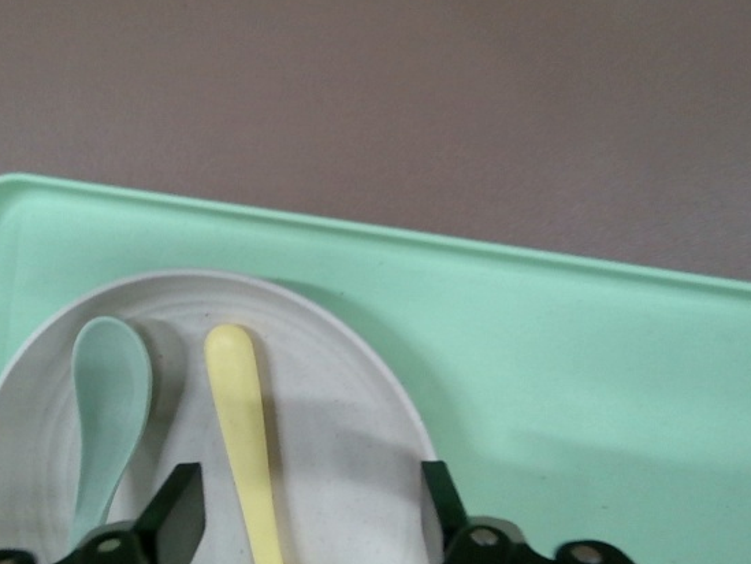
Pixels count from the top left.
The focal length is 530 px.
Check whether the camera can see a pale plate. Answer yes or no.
yes
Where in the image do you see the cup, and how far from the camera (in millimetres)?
can't see any cup
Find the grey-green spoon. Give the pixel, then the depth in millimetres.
110,419, 221 mm
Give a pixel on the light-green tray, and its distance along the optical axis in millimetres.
562,357, 211 mm
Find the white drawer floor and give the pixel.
not found
